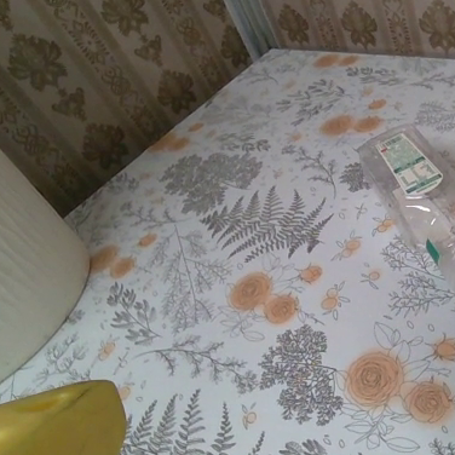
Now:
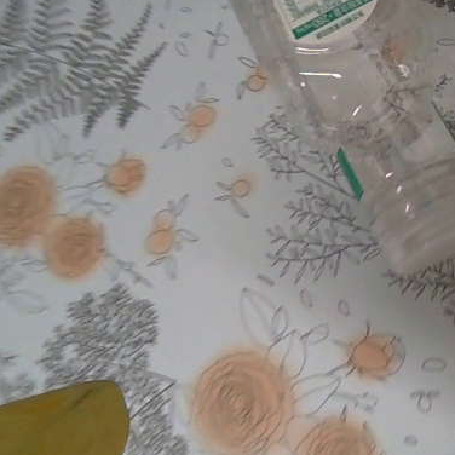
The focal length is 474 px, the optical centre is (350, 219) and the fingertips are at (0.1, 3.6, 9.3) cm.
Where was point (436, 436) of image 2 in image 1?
out of view
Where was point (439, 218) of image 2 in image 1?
out of view
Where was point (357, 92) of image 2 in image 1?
[435, 216]
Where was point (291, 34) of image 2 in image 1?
[405, 192]
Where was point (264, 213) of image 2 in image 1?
[386, 286]
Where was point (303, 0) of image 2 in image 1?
[410, 179]
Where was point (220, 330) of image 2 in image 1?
[362, 343]
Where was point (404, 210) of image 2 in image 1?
out of view
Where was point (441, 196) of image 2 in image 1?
out of view
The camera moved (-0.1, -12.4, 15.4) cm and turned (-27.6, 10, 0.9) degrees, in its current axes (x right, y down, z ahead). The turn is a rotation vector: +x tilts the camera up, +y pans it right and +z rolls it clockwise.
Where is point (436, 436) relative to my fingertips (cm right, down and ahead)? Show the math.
Same point in image 1: out of view, so can't triangulate
Estimated depth ≈ 16.5 cm
Right of the camera = (x − centre x) × depth ÷ focal length = (436 − 350) × 16.5 ÷ 474 = 3.0 cm
Down from the camera = (y − centre y) × depth ÷ focal length = (436 − 219) × 16.5 ÷ 474 = 7.6 cm
Offset = (right, down, depth) − fingertips = (3.0, 7.6, 16.5) − (0.1, 3.6, 9.3) = (2.9, 4.0, 7.2) cm
If I closed now, would that point be between the fingertips? no
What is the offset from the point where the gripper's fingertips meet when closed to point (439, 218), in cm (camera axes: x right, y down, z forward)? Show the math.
Same point in image 1: out of view, so can't triangulate
Estimated depth ≈ 14.3 cm
Right of the camera = (x − centre x) × depth ÷ focal length = (439 − 350) × 14.3 ÷ 474 = 2.7 cm
Down from the camera = (y − centre y) × depth ÷ focal length = (218 − 219) × 14.3 ÷ 474 = 0.0 cm
Offset = (right, down, depth) − fingertips = (2.7, 0.0, 14.3) − (0.1, 3.6, 9.3) = (2.6, -3.6, 5.0) cm
If I closed now, would that point be between the fingertips? no
